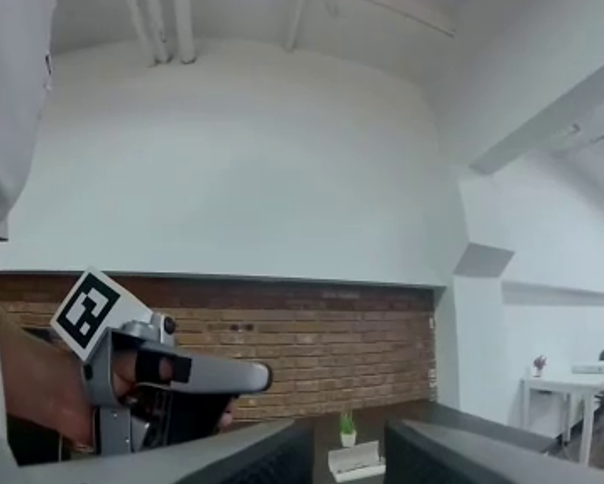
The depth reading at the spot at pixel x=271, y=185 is one hundred twenty-eight centimetres.
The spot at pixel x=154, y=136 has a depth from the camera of one hundred twenty-nine centimetres.
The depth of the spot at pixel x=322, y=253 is one hundred twenty centimetres.
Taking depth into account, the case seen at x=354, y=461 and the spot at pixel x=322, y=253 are eighty-seven centimetres apart.
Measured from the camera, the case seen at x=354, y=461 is fifty-five centimetres away.
